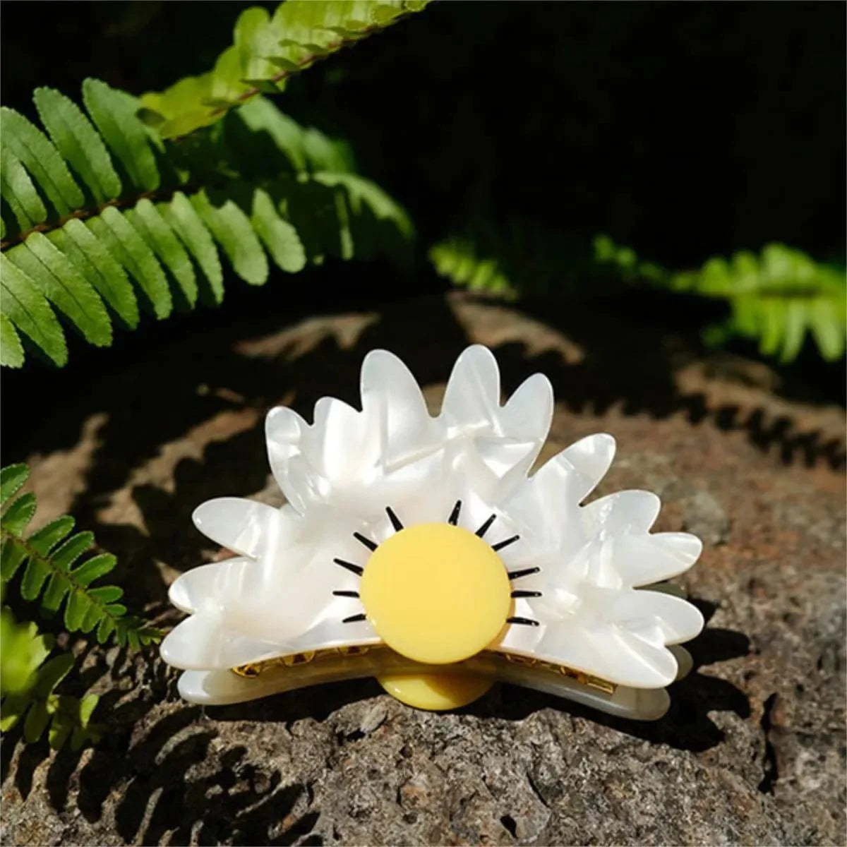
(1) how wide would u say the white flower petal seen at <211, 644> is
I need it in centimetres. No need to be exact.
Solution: 1 centimeter
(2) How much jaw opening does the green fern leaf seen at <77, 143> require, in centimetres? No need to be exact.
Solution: 1 centimeter
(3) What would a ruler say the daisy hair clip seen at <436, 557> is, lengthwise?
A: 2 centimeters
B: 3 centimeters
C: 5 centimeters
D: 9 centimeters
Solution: D
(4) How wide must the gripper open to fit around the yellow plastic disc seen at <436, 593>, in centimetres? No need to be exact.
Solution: 3 centimeters
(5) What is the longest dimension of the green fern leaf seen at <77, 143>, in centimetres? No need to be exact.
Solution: 3 centimeters
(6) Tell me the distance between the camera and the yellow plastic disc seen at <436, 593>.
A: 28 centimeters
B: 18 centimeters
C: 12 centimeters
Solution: A
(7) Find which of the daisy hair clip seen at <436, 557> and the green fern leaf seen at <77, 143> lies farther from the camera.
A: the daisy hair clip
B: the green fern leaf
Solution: B
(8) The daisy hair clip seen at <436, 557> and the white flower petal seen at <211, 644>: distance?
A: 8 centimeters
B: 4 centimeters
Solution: B
